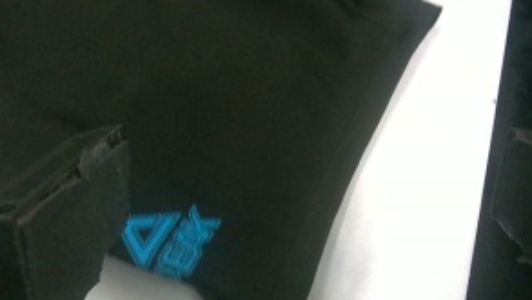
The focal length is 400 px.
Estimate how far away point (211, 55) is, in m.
0.192
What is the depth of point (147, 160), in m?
0.159
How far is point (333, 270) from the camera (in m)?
0.157
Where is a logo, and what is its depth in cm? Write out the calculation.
Position in the image: (164, 242)
Endpoints: (148, 269), (178, 213)
Size in pixels = sqrt((178 - 148)^2 + (269 - 213)^2) = 64 px
Real size ≈ 2.2 cm
Depth = focal length * real size / size in pixels = 400 * 2.2 / 64 = 13.8 cm
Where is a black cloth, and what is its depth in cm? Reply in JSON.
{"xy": [215, 30], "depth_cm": 20.0}
